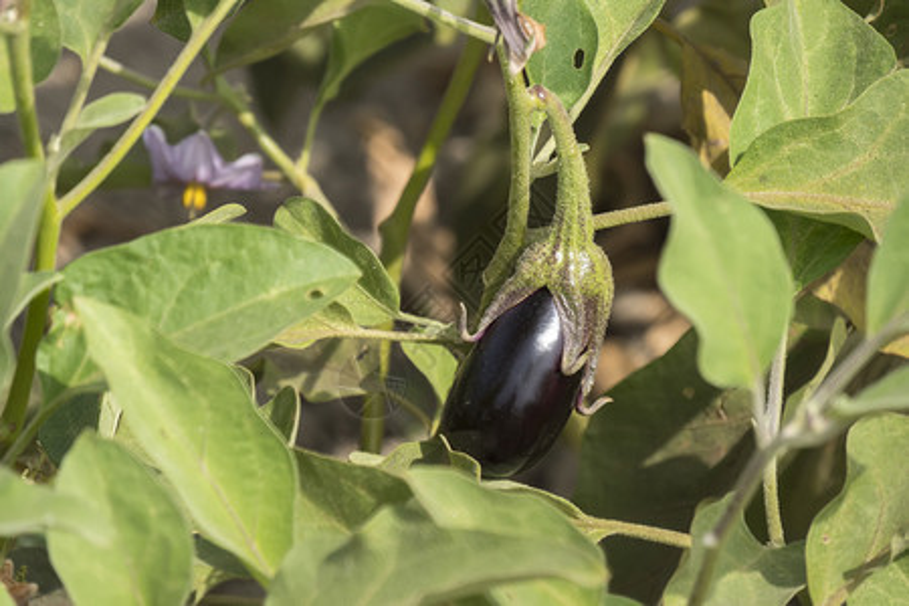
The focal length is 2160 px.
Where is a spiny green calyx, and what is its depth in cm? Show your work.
Pixel: (566, 259)
Opposite edges: (550, 93), (578, 409)
Size in the image = √((578 - 550)² + (409 - 93)²) = 317 px
Actual size ≈ 11.7 cm
Depth = focal length · actual size / size in the image = 2160 · 11.7 / 317 = 79.7 cm
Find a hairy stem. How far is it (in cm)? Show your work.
Pixel: (516, 184)
Opposite edges: (483, 308), (506, 53)
Size in the image = √((506 - 483)² + (308 - 53)²) = 256 px
Actual size ≈ 9.5 cm
Depth = focal length · actual size / size in the image = 2160 · 9.5 / 256 = 80.2 cm
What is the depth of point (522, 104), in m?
0.783
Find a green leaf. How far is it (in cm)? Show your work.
Pixel: (213, 283)
Opposite edges: (63, 281), (350, 283)
Size in the image = √((350 - 63)² + (283 - 281)²) = 287 px
Actual size ≈ 9.2 cm
Depth = focal length · actual size / size in the image = 2160 · 9.2 / 287 = 69.2 cm
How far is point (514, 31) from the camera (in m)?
0.771
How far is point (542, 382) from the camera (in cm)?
80.2
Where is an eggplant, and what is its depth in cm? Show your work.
Pixel: (512, 390)
Opposite edges: (483, 473), (548, 289)
Size in the image = √((548 - 483)² + (473 - 289)²) = 195 px
Actual size ≈ 7.3 cm
Depth = focal length · actual size / size in the image = 2160 · 7.3 / 195 = 80.9 cm
